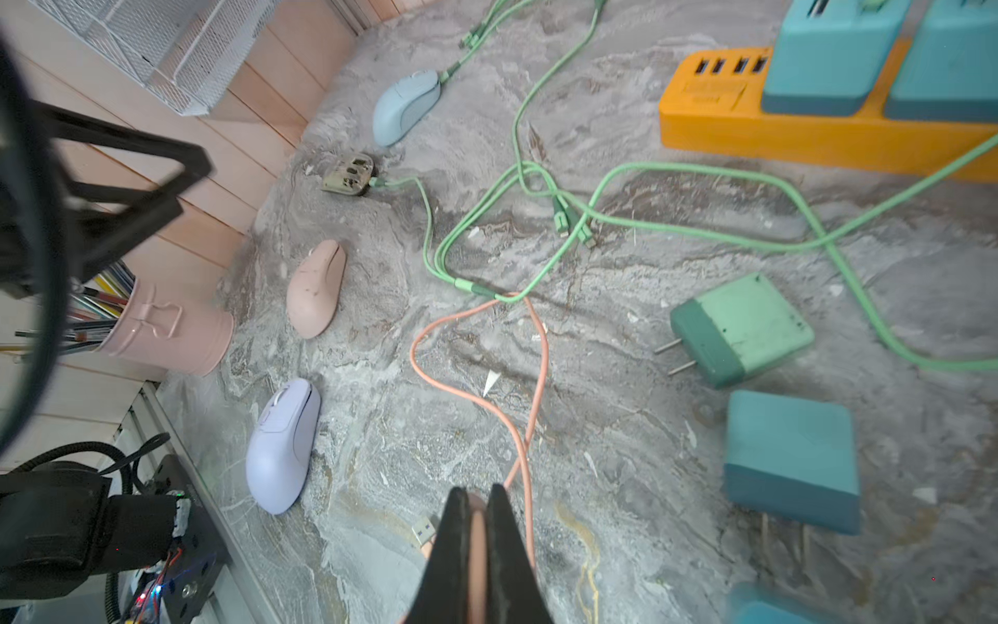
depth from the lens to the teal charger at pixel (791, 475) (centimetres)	14
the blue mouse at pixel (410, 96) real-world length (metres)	0.10
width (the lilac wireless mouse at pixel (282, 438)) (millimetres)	52
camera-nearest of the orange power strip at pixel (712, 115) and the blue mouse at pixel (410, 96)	orange power strip
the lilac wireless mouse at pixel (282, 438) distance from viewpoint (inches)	12
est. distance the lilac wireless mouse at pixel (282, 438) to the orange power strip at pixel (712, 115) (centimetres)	39
